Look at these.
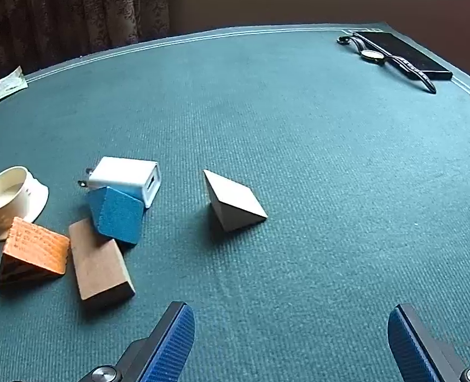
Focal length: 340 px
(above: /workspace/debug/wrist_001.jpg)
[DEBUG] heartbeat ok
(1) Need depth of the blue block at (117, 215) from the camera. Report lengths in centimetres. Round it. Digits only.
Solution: 19
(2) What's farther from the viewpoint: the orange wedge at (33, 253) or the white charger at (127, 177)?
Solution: white charger
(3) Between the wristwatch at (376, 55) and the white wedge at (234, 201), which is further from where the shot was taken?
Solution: wristwatch
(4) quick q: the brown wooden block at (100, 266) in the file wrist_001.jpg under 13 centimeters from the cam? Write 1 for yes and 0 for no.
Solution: 0
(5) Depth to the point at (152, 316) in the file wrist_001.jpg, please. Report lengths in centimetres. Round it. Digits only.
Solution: 16
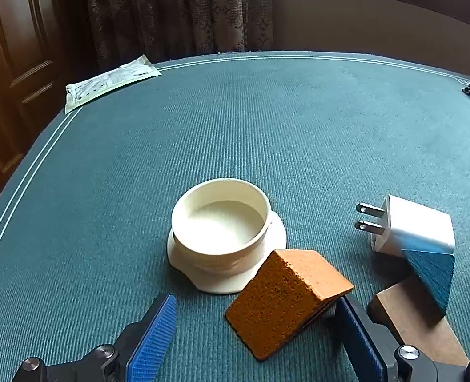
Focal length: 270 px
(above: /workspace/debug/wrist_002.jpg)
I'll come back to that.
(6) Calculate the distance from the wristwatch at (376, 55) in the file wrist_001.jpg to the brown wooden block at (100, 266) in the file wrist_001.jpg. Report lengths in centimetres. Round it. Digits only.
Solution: 40
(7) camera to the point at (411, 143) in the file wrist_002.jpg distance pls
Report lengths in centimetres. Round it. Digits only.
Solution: 20
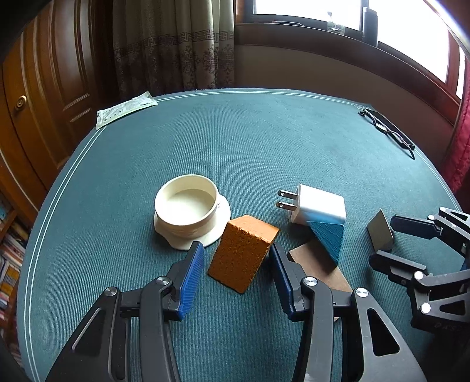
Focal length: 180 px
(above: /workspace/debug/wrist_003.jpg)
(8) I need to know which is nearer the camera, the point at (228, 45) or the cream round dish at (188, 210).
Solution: cream round dish at (188, 210)
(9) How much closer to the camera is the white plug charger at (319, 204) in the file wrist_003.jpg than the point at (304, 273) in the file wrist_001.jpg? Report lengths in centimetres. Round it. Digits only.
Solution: 4
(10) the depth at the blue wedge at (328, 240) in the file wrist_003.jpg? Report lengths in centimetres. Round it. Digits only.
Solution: 11
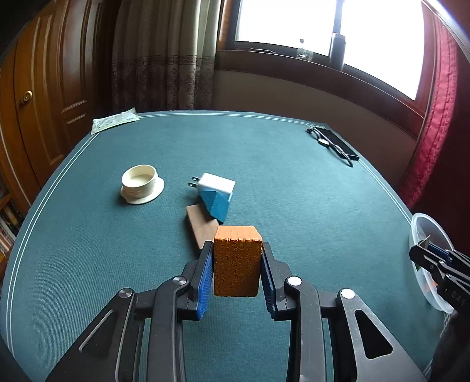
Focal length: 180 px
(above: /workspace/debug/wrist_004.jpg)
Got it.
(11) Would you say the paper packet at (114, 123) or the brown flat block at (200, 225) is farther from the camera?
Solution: paper packet
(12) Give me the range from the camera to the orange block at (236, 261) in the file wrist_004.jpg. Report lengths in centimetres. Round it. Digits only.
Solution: 10
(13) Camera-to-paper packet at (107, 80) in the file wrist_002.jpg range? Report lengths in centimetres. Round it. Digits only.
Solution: 36
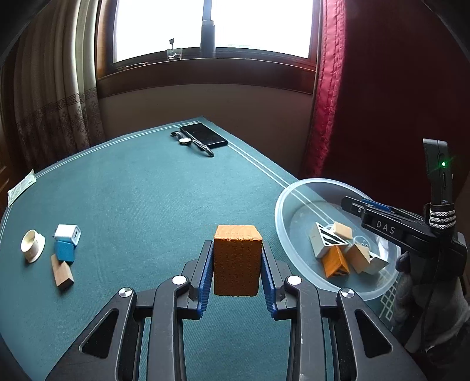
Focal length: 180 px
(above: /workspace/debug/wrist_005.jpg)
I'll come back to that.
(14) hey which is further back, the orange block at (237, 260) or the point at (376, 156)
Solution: point at (376, 156)
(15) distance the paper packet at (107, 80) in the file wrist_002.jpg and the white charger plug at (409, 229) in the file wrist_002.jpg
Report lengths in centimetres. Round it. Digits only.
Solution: 41
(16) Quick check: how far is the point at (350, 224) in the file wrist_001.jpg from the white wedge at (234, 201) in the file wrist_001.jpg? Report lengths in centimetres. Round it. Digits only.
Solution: 7
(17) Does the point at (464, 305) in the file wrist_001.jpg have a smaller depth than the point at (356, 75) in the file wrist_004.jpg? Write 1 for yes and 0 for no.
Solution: 1
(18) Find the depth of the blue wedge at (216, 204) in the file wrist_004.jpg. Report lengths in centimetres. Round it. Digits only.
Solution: 19
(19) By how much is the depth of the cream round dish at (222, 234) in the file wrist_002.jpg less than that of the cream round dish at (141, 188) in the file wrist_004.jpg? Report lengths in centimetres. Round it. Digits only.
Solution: 7
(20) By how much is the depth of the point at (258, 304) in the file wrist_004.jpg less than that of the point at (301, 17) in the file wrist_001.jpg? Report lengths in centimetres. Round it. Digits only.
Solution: 57
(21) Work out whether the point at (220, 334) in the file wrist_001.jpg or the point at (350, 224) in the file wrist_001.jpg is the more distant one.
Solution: point at (350, 224) in the file wrist_001.jpg
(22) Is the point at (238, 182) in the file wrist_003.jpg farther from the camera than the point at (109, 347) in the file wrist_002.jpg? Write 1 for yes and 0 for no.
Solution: 1
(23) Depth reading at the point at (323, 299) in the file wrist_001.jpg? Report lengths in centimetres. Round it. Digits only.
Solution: 16
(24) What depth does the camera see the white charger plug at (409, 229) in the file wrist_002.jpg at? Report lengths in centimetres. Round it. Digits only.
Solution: 12
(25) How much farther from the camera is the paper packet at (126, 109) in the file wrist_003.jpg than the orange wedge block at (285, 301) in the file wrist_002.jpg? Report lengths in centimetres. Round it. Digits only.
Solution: 21
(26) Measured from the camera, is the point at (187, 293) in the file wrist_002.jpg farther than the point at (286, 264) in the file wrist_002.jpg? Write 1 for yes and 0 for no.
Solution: 1
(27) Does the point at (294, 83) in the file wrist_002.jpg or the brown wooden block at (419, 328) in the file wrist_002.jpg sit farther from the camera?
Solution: point at (294, 83) in the file wrist_002.jpg
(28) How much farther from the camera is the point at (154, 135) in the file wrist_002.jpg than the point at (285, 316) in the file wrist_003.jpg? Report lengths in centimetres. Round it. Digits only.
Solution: 14
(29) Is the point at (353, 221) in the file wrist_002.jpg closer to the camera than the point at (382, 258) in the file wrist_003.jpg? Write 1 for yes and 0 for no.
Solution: 0
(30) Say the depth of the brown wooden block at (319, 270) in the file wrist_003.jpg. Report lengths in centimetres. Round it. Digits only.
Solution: 10
